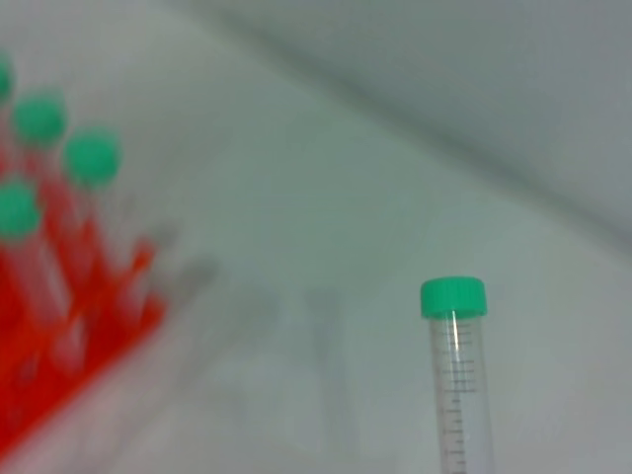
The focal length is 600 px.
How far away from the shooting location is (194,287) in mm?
335

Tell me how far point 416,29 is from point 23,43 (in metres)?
0.28

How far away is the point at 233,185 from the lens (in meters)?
0.38

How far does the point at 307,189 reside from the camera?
38.1cm

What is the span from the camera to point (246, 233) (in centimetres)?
35.7

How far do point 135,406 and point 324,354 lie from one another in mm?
97

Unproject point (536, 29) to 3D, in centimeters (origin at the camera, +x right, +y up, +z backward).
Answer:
(12.2, 12.0, -34.6)

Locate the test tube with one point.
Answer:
[457,375]

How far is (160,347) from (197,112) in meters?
0.18

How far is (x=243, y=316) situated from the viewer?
0.33m

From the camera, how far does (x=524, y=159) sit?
40.7cm

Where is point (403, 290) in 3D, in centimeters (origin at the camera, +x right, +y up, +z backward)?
(4.7, -3.0, -34.5)

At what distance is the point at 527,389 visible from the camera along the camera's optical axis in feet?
1.05

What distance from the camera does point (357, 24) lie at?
0.41 m

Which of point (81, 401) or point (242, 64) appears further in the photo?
point (242, 64)

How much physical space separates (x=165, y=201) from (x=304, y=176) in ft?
0.29

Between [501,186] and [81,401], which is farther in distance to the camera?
[501,186]
